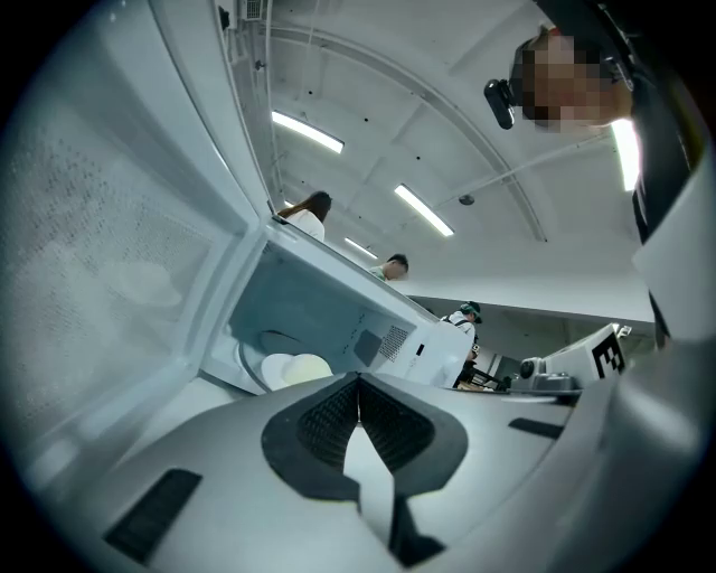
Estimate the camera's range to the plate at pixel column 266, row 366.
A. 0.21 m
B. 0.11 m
A
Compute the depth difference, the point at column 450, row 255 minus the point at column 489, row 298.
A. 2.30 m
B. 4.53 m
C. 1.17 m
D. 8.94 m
C
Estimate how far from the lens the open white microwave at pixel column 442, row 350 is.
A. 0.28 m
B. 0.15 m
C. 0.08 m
A
